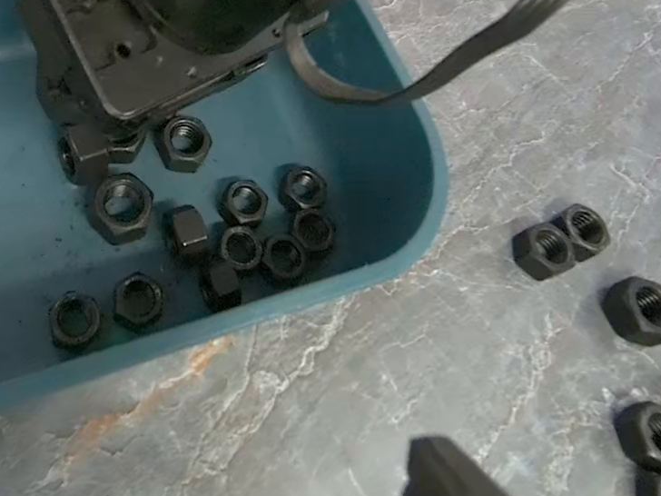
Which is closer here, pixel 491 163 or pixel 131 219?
pixel 131 219

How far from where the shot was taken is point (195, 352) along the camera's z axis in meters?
0.242

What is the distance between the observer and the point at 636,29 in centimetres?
41.7

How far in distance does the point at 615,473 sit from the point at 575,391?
28 mm

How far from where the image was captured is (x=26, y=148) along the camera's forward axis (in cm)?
23.3

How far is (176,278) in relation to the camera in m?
0.243

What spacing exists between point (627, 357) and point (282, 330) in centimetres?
15.2

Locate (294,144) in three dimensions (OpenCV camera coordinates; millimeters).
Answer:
(-17, -45, 289)

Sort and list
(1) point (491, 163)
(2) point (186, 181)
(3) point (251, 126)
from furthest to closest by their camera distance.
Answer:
(1) point (491, 163), (3) point (251, 126), (2) point (186, 181)

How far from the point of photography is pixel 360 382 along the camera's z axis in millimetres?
265

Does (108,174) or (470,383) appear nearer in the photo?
(108,174)

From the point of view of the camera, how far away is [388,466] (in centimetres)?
25.8

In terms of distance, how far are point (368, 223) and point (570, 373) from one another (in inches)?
4.16

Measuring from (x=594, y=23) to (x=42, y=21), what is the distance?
35.2cm

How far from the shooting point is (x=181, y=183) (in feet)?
0.846

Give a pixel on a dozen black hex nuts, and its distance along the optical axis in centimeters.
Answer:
(240, 236), 25.4 centimeters

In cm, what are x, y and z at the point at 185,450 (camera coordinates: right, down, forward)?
(-5.3, 6.7, 22.9)

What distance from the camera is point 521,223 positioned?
0.326m
